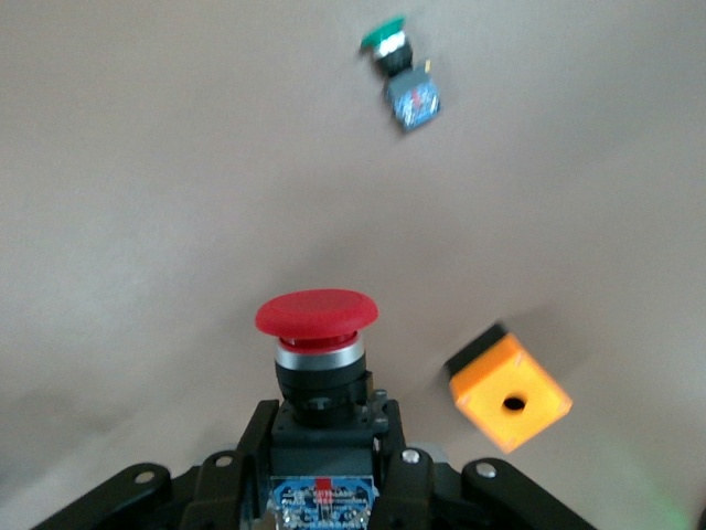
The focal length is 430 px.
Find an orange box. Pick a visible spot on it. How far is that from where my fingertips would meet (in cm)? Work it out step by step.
Where the fingertips would meet: pixel (327, 422), depth ~ 16.4 cm
Orange box: pixel (503, 391), depth ~ 37.5 cm
Ahead = object depth - fingertip depth = 37.5 - 16.4 = 21.1 cm
Right of the fingertips ~ 14.1 cm
Down from the fingertips ~ 5.0 cm
Straight-line distance = sqrt(ahead**2 + right**2 + down**2) = sqrt(21.1**2 + 14.1**2 + 5.0**2) = 25.9 cm
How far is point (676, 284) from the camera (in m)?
0.407
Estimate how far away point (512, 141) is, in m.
0.368
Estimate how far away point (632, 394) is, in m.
0.447
